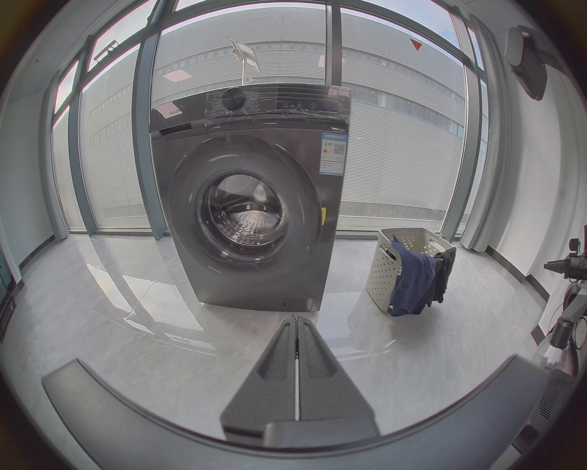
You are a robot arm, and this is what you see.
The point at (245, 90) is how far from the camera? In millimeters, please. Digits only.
297
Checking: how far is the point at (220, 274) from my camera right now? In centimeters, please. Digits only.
53
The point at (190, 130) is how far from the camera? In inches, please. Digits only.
13
